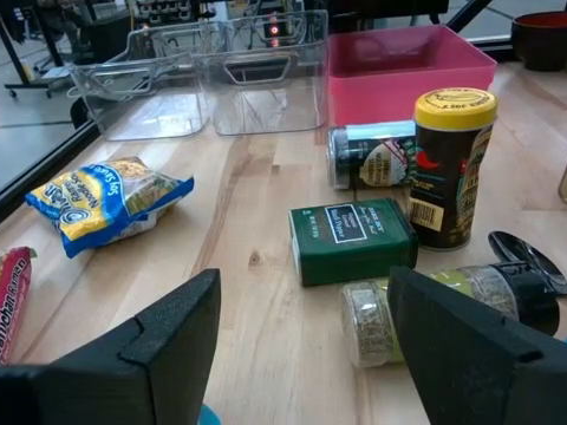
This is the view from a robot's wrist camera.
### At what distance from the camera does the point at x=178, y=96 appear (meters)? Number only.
0.48

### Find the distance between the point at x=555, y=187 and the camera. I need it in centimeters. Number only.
34

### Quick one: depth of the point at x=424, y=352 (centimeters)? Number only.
9

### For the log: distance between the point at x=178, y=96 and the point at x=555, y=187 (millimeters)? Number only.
417

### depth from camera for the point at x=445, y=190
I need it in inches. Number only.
10

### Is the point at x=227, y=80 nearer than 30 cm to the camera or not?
no

